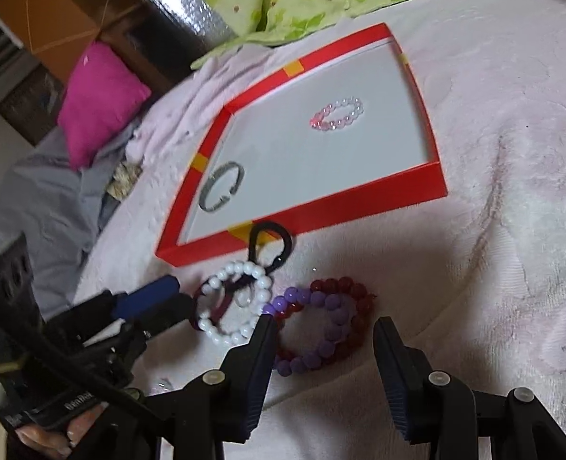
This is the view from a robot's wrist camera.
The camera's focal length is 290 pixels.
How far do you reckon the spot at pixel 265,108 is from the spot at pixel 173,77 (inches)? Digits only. 31.7
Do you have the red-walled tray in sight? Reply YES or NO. YES.
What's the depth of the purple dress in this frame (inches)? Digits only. No purple dress in this image.
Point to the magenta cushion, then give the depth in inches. 99,100, 28.6 inches
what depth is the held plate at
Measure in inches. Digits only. Not found.
